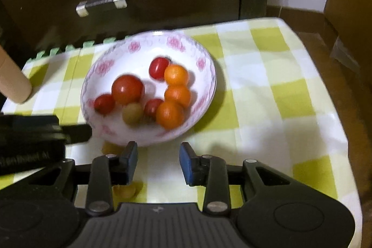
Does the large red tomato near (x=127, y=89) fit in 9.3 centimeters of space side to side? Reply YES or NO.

YES

